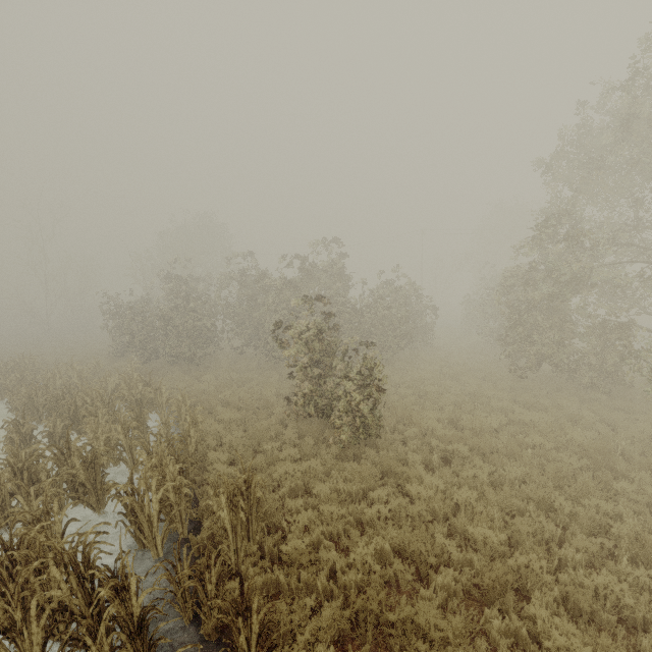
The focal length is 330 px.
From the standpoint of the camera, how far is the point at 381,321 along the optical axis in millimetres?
19094

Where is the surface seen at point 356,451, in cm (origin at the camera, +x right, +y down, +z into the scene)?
(86, 361, 935)

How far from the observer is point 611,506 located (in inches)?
258

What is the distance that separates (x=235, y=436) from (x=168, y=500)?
430 cm

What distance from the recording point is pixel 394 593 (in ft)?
17.5

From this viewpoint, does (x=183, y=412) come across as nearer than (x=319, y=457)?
No

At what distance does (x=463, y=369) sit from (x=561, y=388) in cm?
412

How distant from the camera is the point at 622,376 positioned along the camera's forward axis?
40.2ft

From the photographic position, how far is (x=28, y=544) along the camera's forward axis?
15.8ft

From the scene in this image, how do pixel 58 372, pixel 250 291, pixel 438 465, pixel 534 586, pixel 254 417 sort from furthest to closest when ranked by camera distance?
pixel 250 291 > pixel 58 372 > pixel 254 417 > pixel 438 465 > pixel 534 586

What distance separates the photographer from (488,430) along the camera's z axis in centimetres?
1027

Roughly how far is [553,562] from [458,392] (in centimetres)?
856

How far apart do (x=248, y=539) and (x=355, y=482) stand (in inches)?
109

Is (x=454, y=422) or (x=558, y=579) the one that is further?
(x=454, y=422)

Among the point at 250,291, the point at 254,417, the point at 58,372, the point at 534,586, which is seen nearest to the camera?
the point at 534,586

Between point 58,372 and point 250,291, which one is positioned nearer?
point 58,372

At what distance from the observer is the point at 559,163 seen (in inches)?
545

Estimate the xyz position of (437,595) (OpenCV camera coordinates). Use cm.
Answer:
(171, 414, 501)

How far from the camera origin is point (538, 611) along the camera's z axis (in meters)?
4.44

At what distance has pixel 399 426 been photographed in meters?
10.8

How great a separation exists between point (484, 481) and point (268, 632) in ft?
18.2
